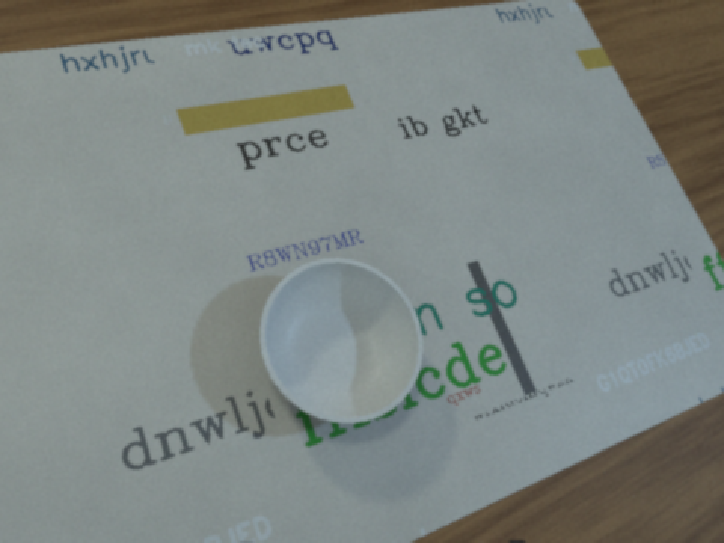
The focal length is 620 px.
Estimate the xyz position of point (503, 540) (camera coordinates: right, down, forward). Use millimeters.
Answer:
(86, 165, 383)

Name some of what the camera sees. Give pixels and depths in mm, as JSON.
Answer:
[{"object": "bowl", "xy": [341, 341], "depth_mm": 392}]

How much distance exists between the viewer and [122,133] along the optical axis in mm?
402

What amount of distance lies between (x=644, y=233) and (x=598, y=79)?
0.495 ft

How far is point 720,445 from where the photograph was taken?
1.508 feet

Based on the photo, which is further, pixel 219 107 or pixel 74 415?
pixel 219 107

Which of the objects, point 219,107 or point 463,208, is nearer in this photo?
point 219,107

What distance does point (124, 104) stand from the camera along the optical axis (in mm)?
409

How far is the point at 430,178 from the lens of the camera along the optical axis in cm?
46.6

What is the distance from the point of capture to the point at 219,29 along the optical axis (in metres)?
0.46

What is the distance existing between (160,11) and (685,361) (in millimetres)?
468

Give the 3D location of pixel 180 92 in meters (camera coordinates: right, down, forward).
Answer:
(-0.126, -0.124, 0.426)

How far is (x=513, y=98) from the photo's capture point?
0.52 m

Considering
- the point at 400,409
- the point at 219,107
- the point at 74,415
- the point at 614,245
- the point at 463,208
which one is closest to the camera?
the point at 74,415

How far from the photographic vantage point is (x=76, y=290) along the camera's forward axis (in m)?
0.36

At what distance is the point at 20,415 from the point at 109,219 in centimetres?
12.4

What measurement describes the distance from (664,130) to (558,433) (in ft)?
1.01

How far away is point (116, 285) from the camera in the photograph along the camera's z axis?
36.5 centimetres
